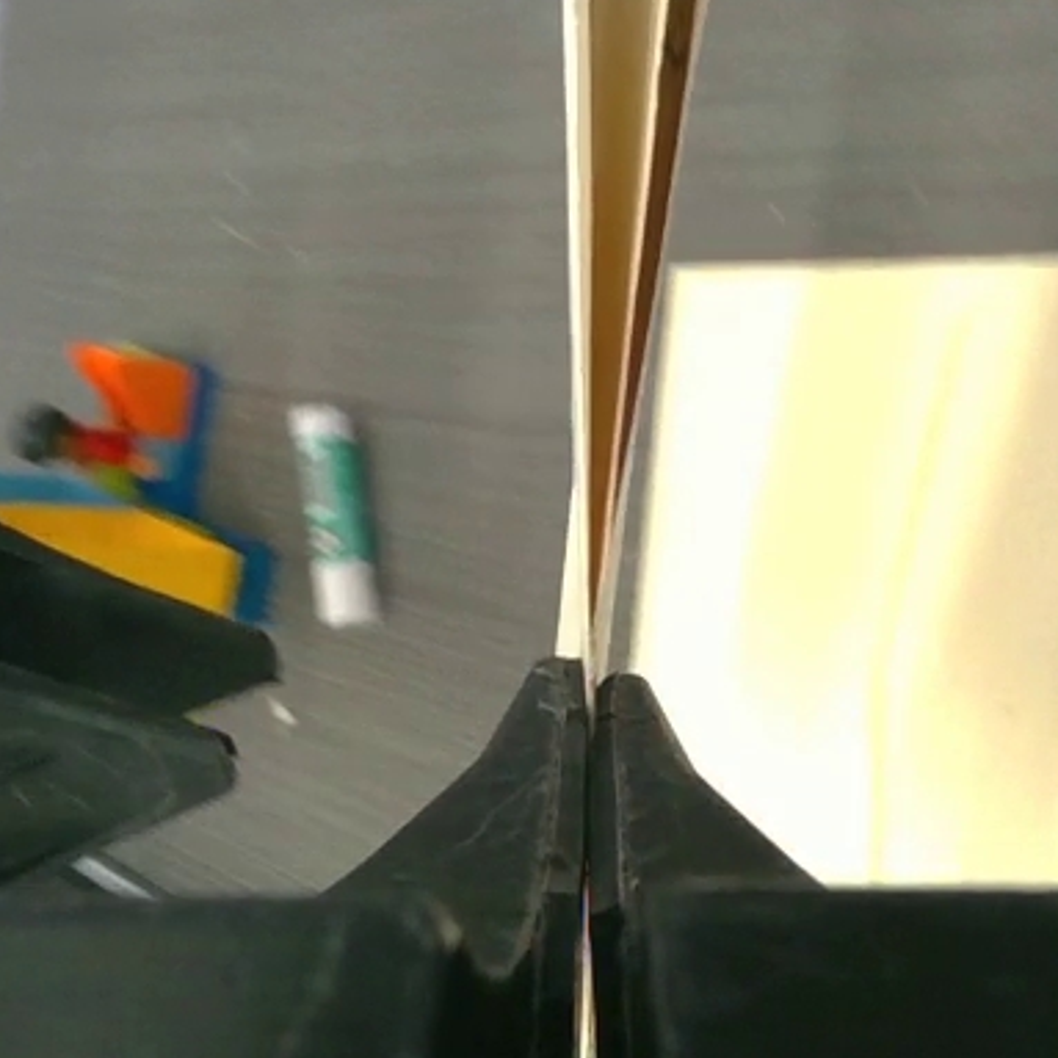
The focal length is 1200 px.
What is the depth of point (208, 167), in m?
0.52
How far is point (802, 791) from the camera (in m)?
0.34
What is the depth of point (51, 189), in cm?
60.8
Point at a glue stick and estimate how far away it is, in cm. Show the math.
Location: (341, 540)
Opposite edges: (321, 405), (351, 624)
Apparent size = sqrt((351 - 321)^2 + (624 - 405)^2) = 221 px
Actual size ≈ 8.3 cm
Depth = focal length * actual size / apparent size = 1200 * 8.3 / 221 = 45.1 cm
